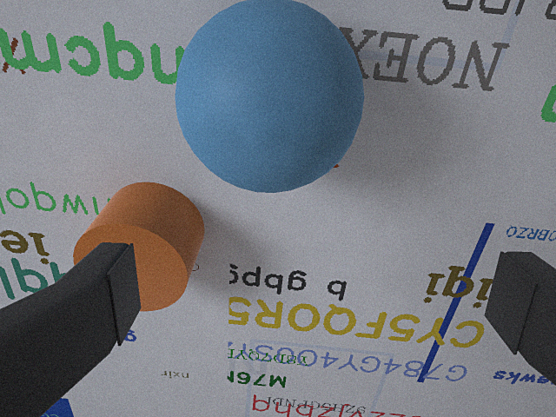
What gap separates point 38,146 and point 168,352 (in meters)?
0.16

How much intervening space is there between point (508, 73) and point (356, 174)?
0.08m

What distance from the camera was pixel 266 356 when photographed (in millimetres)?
276

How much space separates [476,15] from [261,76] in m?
0.10

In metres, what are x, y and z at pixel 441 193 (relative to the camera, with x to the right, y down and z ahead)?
(0.081, -0.008, 0.201)

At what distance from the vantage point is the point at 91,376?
0.982ft

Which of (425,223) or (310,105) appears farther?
(425,223)

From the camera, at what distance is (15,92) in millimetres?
186

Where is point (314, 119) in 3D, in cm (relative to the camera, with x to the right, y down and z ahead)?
(1.1, -2.6, 11.9)

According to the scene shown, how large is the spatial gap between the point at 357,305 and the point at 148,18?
7.37 inches

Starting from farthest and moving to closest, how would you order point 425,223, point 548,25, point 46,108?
point 425,223
point 46,108
point 548,25

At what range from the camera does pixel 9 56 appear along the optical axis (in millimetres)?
177

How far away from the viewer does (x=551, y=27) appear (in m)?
0.16

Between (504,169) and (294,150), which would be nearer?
(294,150)

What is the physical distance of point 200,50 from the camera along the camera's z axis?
4.79 inches

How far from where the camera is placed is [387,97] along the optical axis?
177mm

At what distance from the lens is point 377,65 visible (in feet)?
0.56
